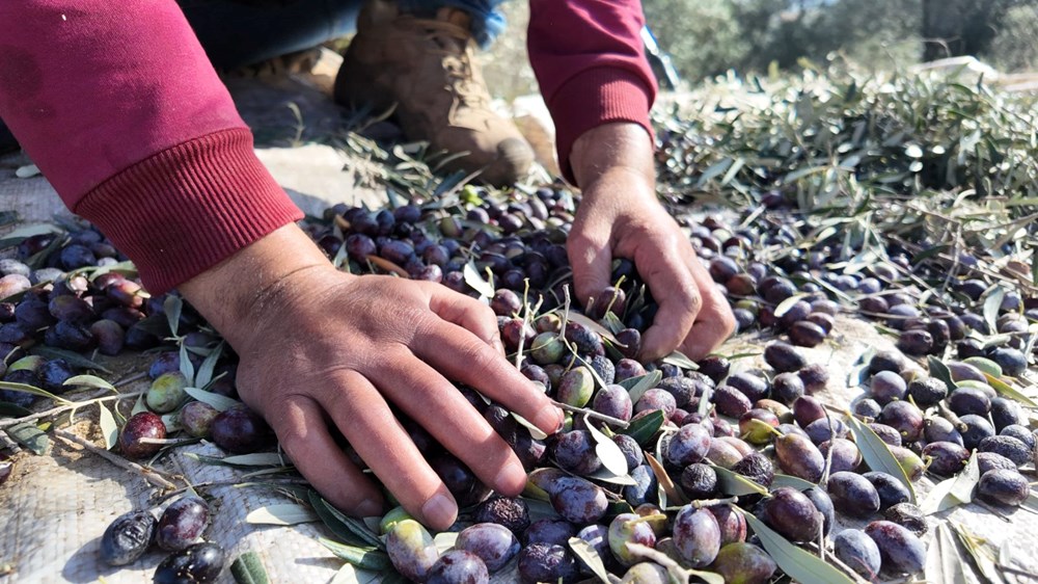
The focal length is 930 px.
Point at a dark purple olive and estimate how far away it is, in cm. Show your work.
Position in the image: (191, 565)
Edge pixels: (153, 578), (224, 556)
Apparent size = sqrt((224 - 153)**2 + (578 - 556)**2) = 74 px
Real size ~ 2.3 cm
Distance from the camera = focal length * real size / apparent size = 930 * 2.3 / 74 = 28.9 cm
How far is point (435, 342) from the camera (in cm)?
32.8
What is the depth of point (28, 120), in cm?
34.9
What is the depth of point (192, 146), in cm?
35.3
